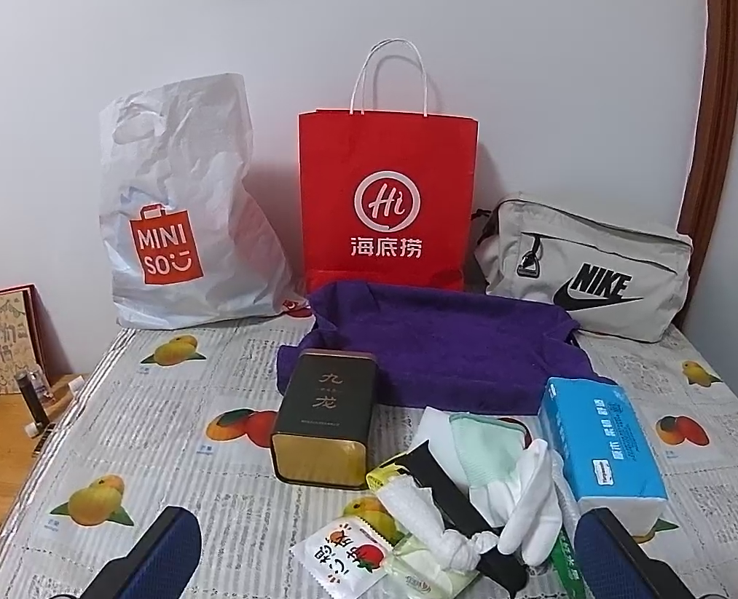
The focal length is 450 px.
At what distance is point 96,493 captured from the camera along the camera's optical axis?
0.33 m

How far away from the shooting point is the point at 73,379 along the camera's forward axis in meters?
0.76

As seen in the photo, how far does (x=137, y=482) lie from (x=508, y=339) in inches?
18.72

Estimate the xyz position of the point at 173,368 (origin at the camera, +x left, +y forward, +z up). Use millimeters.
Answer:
(241, 507, -77)

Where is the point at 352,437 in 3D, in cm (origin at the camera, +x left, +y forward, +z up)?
(1.3, 33.5, -10.7)

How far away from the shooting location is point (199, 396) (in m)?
0.46

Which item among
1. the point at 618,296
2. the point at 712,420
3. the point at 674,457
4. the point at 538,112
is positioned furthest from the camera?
the point at 538,112

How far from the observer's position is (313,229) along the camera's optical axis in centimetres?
61.2

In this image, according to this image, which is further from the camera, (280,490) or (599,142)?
(599,142)

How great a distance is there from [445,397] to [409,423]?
47 millimetres

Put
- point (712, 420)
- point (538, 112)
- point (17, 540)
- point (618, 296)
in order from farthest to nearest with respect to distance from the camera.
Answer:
point (538, 112)
point (618, 296)
point (712, 420)
point (17, 540)

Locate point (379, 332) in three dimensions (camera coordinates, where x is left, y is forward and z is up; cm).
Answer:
(-1.3, 58.5, -4.3)

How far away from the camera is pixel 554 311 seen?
0.60 metres

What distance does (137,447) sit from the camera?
391mm

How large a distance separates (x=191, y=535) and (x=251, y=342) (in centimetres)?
47.7

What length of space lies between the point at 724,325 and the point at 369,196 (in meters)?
0.69

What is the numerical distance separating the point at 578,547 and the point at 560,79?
0.74 meters

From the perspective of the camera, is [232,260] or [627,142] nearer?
[232,260]

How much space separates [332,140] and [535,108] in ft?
1.14

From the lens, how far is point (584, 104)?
65.3 cm

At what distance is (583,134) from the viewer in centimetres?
67.6

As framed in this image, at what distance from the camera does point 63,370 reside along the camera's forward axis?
792 mm
